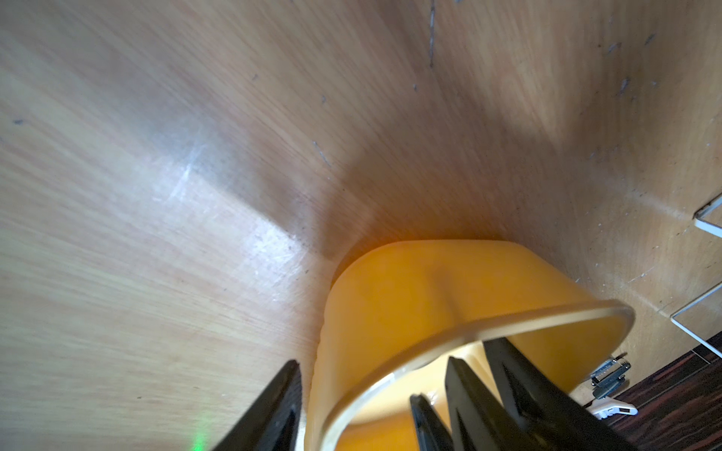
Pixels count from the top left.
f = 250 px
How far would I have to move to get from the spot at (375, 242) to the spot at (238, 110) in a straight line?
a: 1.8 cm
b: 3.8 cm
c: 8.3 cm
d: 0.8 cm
c
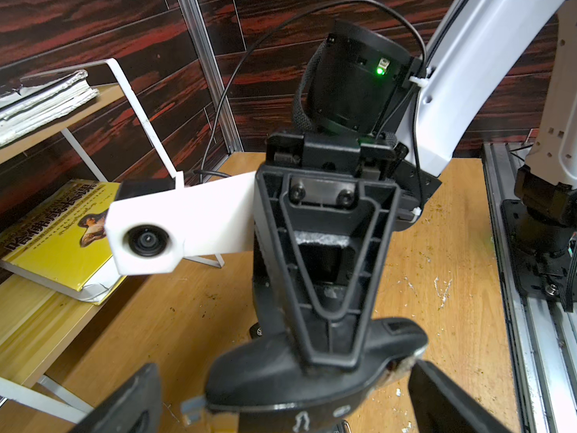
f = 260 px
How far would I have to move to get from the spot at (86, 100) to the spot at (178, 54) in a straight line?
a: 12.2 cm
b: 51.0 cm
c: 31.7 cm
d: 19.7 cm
b
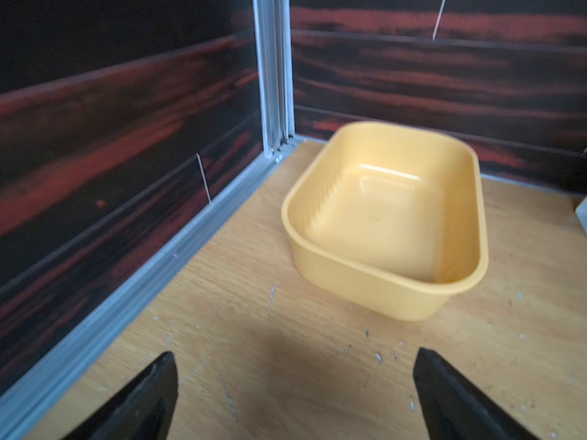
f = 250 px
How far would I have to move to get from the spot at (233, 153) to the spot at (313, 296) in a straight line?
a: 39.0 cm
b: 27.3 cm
b
